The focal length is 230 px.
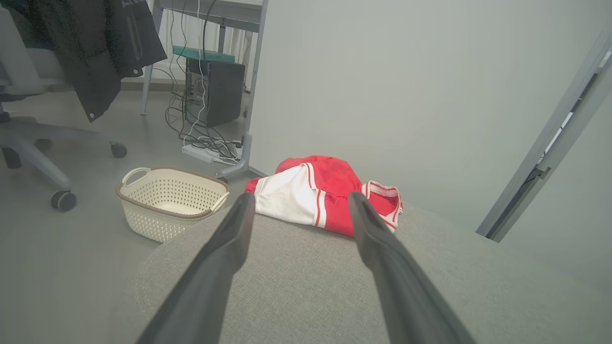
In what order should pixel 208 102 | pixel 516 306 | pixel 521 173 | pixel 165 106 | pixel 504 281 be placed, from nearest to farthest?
pixel 516 306 → pixel 504 281 → pixel 521 173 → pixel 208 102 → pixel 165 106

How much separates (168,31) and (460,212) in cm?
178.0

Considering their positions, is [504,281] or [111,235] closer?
[504,281]

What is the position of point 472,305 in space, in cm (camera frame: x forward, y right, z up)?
(26.8, 19.5, -14.1)

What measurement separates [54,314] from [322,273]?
0.614 m

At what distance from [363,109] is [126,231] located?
849mm

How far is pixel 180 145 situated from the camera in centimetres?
133.3

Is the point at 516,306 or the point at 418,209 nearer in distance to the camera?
the point at 516,306

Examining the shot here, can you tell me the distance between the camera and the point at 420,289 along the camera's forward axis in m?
0.061

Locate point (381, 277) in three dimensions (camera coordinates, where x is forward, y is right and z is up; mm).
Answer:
(73, 24, -29)

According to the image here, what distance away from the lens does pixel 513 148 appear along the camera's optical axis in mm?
603

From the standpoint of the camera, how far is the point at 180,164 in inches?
46.13

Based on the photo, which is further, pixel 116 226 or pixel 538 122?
pixel 116 226

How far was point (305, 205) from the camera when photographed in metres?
0.334

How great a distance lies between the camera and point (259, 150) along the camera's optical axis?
1082mm

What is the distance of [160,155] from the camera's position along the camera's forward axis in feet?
3.898

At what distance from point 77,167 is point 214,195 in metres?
0.620

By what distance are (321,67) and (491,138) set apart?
569mm

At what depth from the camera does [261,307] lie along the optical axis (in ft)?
0.745

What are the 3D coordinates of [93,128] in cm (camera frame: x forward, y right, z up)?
(123.9, -116.0, 30.7)

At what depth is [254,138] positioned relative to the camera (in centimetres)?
108.2

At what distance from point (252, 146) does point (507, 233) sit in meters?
1.000

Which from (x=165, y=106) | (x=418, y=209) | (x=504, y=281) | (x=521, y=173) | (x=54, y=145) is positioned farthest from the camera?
(x=165, y=106)
